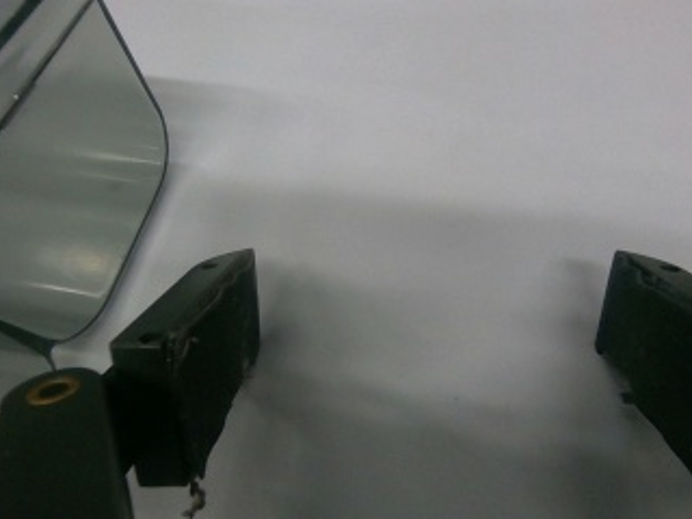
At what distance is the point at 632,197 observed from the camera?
13.5 cm

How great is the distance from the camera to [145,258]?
13.6 cm

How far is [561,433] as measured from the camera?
10.7 centimetres

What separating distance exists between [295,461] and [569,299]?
3.20 inches

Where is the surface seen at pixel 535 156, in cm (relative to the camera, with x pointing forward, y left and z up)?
(14.4, -6.0, 3.2)

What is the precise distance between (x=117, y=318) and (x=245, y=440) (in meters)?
0.046

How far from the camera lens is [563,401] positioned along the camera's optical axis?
11.0 cm

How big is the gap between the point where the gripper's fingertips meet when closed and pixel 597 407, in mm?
52

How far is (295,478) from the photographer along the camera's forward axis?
0.107 metres

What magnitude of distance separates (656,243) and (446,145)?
0.223 ft

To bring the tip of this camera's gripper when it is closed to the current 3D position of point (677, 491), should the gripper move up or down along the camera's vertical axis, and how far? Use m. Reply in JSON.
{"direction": "down", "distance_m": 0.044}

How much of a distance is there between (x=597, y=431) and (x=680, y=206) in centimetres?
7.4

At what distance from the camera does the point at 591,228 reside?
13.1 centimetres

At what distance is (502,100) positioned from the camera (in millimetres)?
155

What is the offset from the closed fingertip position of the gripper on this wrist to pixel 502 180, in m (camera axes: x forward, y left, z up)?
(0.029, -0.031, 0.033)

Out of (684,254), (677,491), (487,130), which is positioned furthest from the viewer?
(487,130)

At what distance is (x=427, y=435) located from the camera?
109 mm

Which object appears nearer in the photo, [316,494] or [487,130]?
[316,494]

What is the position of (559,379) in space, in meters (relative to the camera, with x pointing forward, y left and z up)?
(0.113, -0.053, -0.030)

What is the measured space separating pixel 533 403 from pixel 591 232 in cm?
5.4

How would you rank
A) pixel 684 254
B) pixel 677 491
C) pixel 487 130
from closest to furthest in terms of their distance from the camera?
pixel 677 491 < pixel 684 254 < pixel 487 130

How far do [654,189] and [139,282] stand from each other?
0.498ft

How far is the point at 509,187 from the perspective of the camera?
0.139 meters

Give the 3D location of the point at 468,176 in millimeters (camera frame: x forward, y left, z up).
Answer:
(142, -38, 26)

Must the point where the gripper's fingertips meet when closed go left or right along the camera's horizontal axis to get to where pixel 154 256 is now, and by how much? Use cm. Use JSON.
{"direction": "left", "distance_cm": 7.1}
